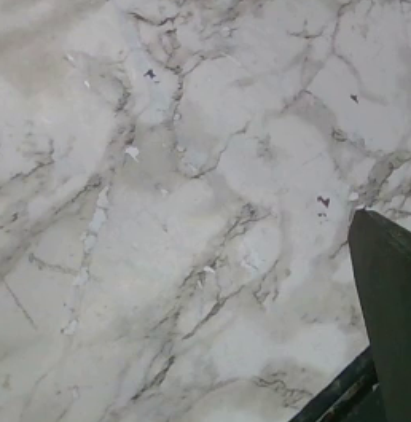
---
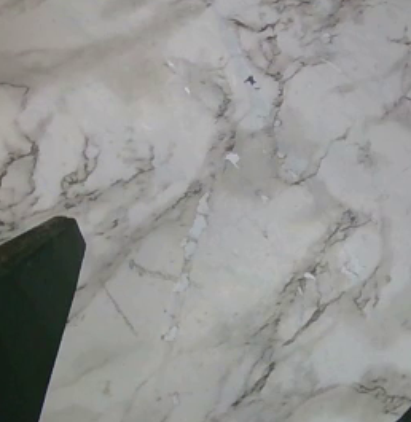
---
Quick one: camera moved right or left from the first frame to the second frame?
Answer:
Left.
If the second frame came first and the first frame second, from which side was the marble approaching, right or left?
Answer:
Right.
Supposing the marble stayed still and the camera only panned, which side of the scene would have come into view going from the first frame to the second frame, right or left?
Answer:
Left.
